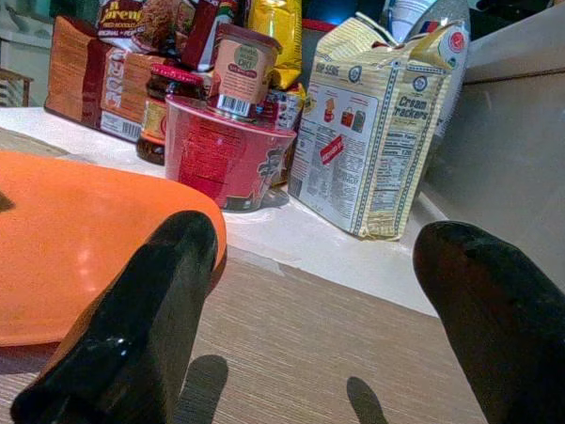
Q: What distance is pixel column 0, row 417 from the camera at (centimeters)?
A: Approx. 11.8 centimeters
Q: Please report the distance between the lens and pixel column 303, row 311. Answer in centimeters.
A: Approx. 22.8 centimeters
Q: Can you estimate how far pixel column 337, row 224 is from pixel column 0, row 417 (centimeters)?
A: Approx. 32.5 centimeters
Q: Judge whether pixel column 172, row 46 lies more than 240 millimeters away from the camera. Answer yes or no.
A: Yes
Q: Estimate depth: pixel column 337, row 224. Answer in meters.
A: Approx. 0.404 meters
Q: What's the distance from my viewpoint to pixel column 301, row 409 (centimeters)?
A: Approx. 15.7 centimeters
